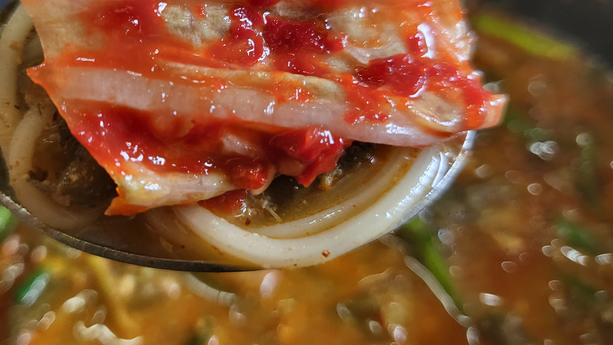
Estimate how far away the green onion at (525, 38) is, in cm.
17.9
